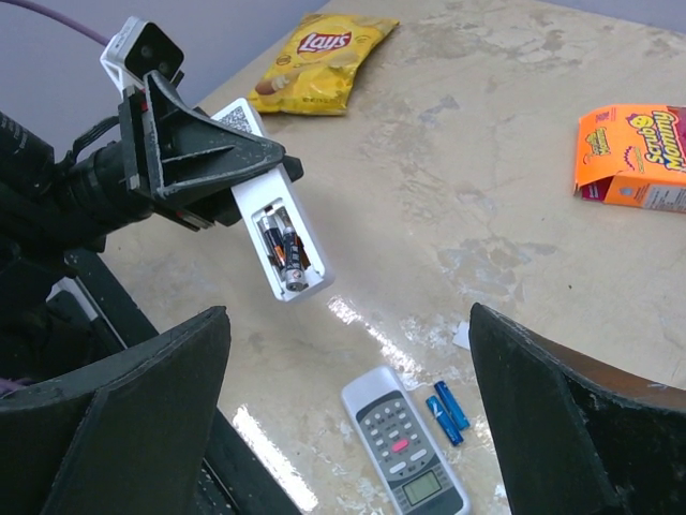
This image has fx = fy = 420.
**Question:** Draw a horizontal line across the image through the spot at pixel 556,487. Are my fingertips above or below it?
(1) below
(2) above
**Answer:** (2) above

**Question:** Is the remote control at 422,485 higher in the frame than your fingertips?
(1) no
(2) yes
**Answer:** (1) no

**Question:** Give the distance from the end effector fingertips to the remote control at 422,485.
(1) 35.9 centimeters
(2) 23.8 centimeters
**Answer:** (2) 23.8 centimeters

